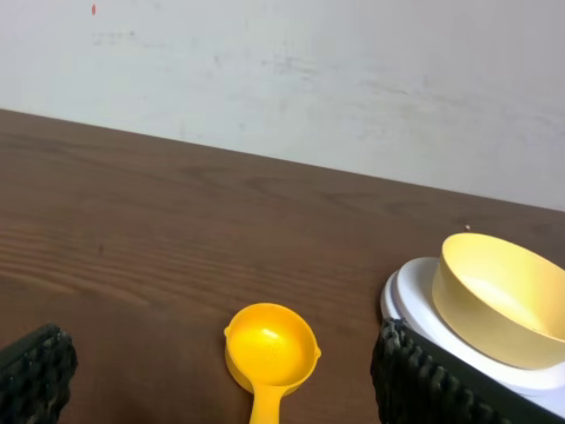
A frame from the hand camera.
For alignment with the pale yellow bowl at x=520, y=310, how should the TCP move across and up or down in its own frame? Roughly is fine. 25 cm to the right / 15 cm down
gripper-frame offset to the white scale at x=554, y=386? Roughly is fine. 24 cm to the right / 16 cm down / 12 cm forward
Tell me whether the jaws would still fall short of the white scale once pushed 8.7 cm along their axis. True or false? True
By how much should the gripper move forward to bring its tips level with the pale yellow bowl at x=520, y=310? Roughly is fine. 19 cm
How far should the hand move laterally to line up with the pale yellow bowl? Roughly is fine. 25 cm to the right
